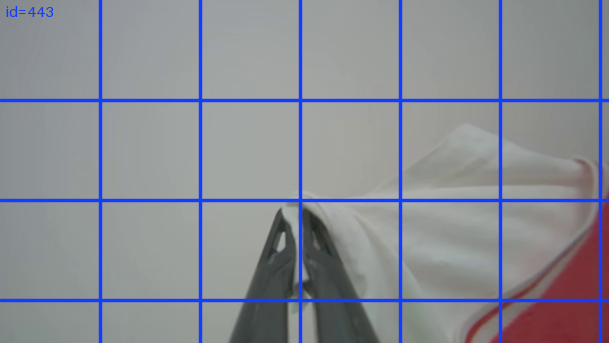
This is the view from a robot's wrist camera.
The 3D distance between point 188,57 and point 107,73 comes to 8.9 centimetres.
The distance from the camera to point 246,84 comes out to 30.3 centimetres.
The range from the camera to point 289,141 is 30.9 centimetres.
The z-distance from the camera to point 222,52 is 30.1 centimetres.
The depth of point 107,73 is 29.0 centimetres.
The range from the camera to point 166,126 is 29.7 centimetres.
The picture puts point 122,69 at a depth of 29.2 centimetres.
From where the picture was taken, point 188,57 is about 29.8 centimetres away.
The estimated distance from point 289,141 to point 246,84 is 7.7 centimetres.
